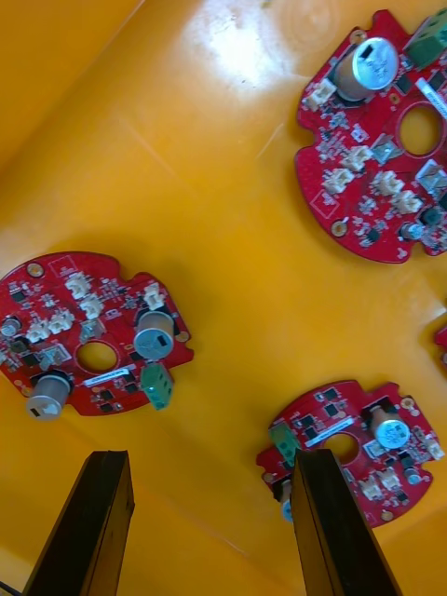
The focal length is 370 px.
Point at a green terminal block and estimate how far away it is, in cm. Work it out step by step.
Position in the image: (157, 384)
Opposite edges: (146, 367), (169, 402)
Apparent span = √((169 - 146)² + (402 - 367)²) = 42 px
True span ≈ 2.0 cm
Depth = focal length · true span / apparent span = 370 · 2.0 / 42 = 17.6 cm
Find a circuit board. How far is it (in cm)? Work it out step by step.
Position in the image: (358, 177)
Opposite edges: (371, 28), (371, 259)
Apparent span = 259 - 28 = 231 px
True span ≈ 8.6 cm
Depth = focal length · true span / apparent span = 370 · 8.6 / 231 = 13.8 cm
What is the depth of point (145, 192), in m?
0.156
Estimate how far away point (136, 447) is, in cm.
20.1
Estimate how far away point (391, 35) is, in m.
0.134
